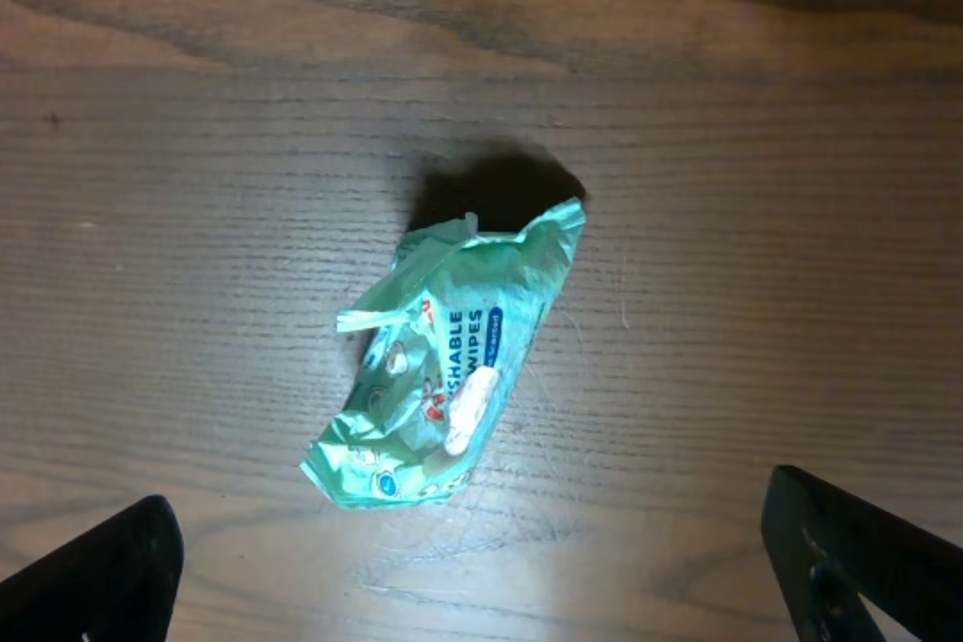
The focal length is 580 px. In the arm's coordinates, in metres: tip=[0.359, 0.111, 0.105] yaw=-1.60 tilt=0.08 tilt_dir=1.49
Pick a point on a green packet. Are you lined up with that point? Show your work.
Green packet: at (455, 309)
Going straight down, the gripper lands at: (474, 341)
Gap right in the image ≈ -0.005 m
Gap up in the image ≈ 0.009 m
Image right, in the arm's axes = (cos(yaw), sin(yaw)) = (cos(-1.60), sin(-1.60)) = (-0.029, -1.000)
Image up, in the arm's axes = (-sin(yaw), cos(yaw)) = (1.000, -0.029)
Move = gap right × image right + gap up × image up = -0.005 × (-0.029, -1.000) + 0.009 × (1.000, -0.029) = (0.009, 0.005) m
Goal = tip + move = (0.359, 0.111) + (0.009, 0.005) = (0.368, 0.116) m
Length of the move = √(0.009² + 0.005²) = 0.010 m
Lined up (within 0.02 m)? 0.010 < 0.02, so yes
